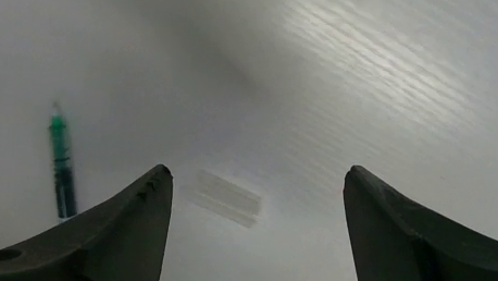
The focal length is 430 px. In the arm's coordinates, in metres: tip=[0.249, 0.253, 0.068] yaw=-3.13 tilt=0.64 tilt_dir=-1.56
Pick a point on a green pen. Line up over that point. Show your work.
Green pen: at (65, 197)
Going straight down, the gripper lands at: (258, 122)
Error right in the image ~ -0.106 m
Error up in the image ~ -0.040 m
Image right, in the arm's axes = (cos(yaw), sin(yaw)) = (cos(-3.13), sin(-3.13)) = (-1.000, -0.012)
Image up, in the arm's axes = (-sin(yaw), cos(yaw)) = (0.012, -1.000)
Move = error right * image right + error up * image up = -0.106 * (-1.000, -0.012) + (-0.040) * (0.012, -1.000) = (0.106, 0.041) m
Goal = tip + move = (0.249, 0.253) + (0.106, 0.041) = (0.355, 0.294) m
Distance to move = sqrt(0.106**2 + 0.041**2) = 0.114 m
Lined up before moving (within 0.02 m)? 0.114 >= 0.02, so no
